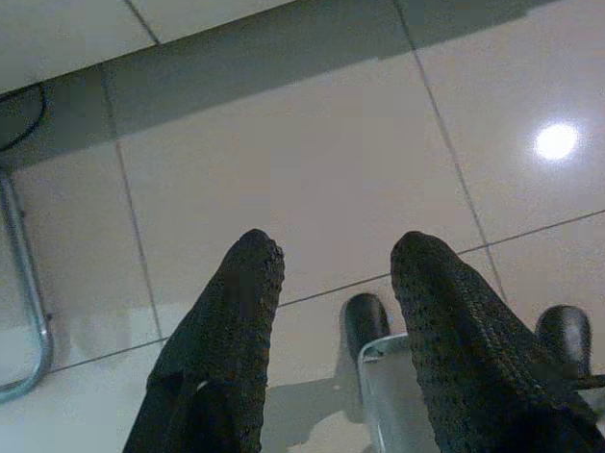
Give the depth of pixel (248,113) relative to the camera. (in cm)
72.0
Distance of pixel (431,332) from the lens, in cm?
7.6
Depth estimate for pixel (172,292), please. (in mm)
704
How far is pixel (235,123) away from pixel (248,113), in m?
0.032
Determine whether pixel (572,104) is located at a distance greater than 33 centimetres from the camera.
yes
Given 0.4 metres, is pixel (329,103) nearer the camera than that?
no
